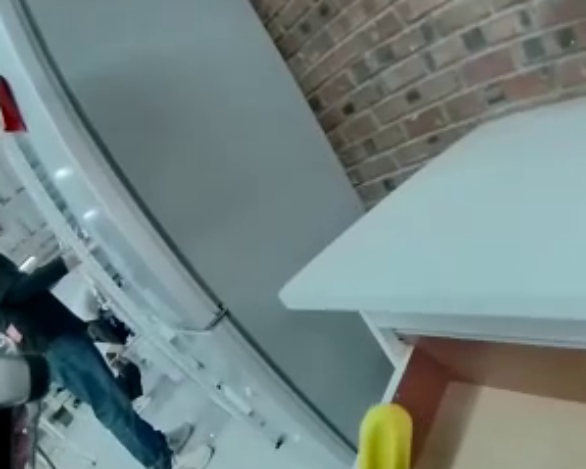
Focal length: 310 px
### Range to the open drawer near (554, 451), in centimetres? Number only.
18.4

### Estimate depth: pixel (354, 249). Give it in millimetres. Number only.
304

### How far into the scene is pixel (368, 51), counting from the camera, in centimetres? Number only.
73.2

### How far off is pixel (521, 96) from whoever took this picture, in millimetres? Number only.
522

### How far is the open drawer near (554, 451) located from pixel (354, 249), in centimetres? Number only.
30.8

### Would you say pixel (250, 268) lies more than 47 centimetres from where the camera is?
yep

